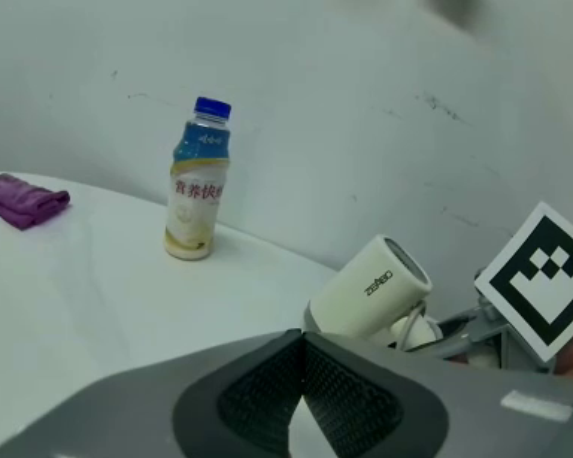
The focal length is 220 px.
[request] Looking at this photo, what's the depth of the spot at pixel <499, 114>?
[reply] around 10.8 inches
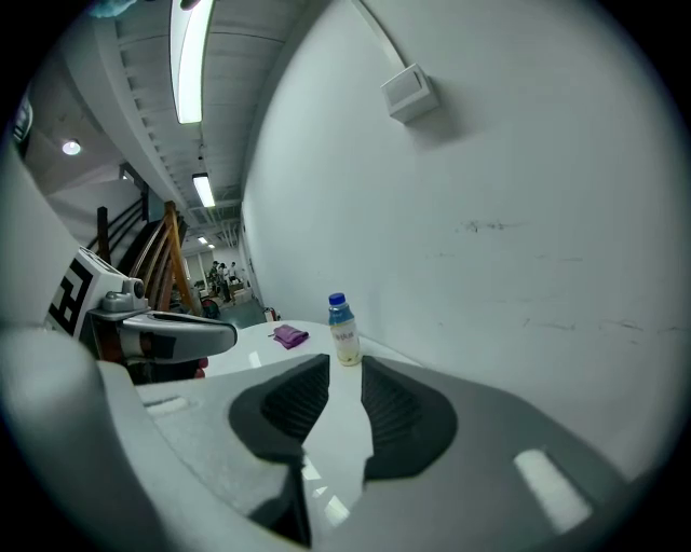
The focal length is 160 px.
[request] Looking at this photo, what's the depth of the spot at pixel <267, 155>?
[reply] around 39.7 inches
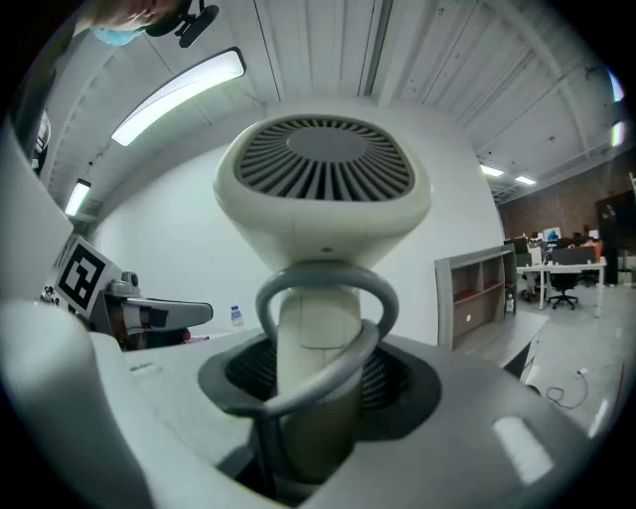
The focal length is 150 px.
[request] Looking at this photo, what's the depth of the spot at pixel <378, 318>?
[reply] around 33.5 inches
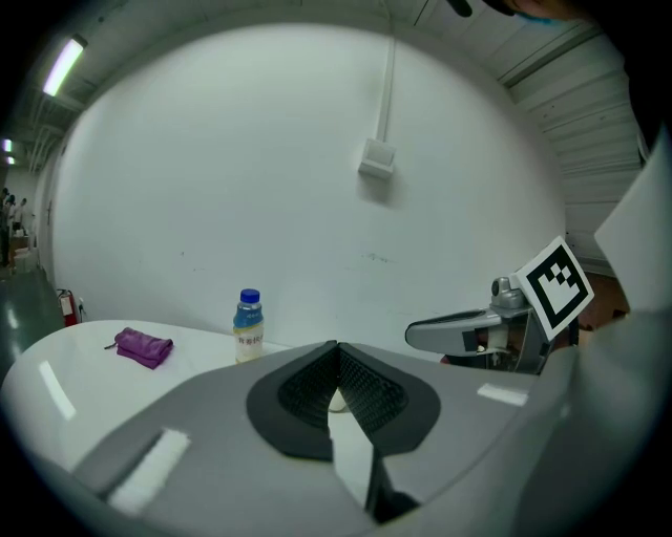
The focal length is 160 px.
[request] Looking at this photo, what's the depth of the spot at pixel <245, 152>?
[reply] around 14.9 inches
